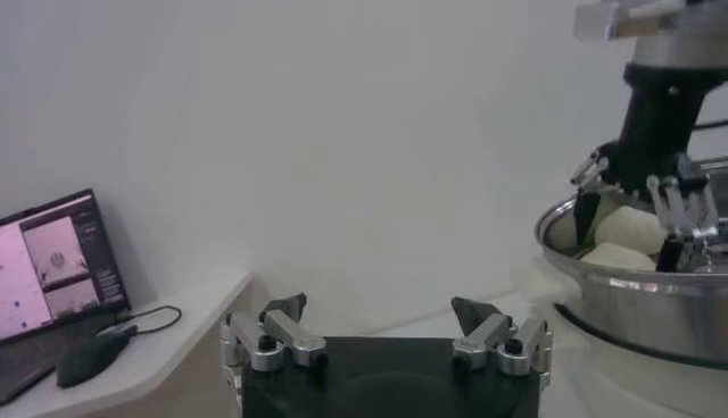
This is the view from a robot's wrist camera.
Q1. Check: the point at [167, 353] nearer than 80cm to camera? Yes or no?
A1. yes

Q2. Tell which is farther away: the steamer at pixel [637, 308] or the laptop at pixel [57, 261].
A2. The laptop sits farther back.

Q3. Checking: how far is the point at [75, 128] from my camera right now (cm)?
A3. About 71.9cm.

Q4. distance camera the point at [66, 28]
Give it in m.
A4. 0.683m, roughly.

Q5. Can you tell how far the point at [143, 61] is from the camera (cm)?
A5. About 68.7cm from the camera.

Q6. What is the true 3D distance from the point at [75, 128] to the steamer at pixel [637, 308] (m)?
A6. ~0.917m

